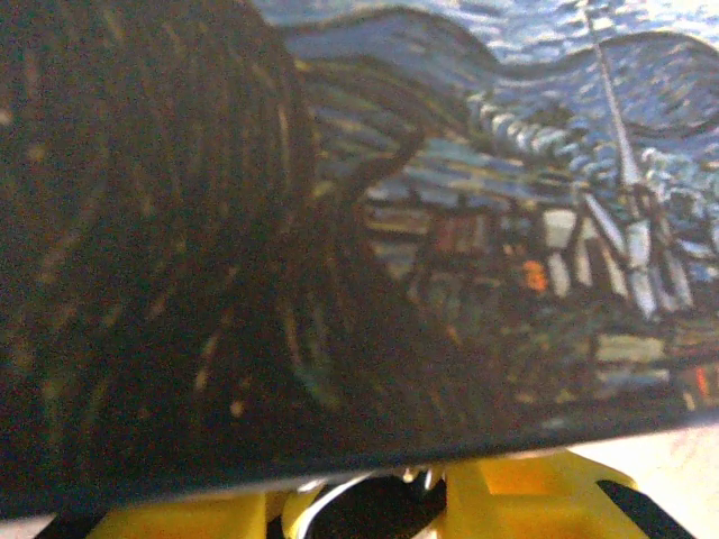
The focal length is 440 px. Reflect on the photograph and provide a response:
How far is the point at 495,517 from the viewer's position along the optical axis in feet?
0.19

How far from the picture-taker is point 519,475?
0.07 metres

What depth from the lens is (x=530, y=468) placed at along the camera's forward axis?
6.8 centimetres

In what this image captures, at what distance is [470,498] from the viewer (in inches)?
2.35

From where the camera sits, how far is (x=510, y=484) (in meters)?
0.07

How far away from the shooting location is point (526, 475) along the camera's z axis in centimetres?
6.8

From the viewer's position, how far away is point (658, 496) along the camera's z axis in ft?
0.43

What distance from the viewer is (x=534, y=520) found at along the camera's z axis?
0.191 ft

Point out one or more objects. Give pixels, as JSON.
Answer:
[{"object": "box", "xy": [338, 225]}]
